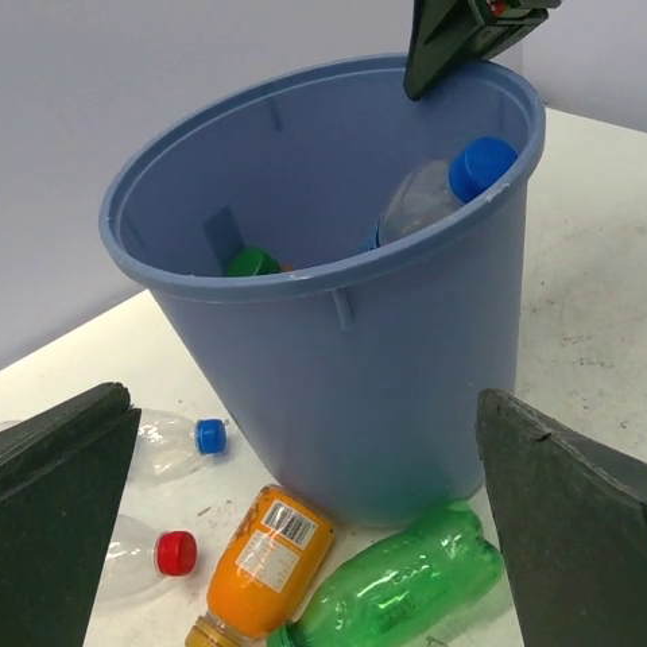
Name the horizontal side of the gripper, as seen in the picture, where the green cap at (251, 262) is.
Left.
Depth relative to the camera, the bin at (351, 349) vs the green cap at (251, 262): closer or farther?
Closer.
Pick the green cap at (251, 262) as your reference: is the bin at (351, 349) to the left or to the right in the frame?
Right.
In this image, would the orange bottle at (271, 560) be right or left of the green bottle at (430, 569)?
Left.
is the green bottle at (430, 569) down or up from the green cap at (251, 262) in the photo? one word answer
Down.
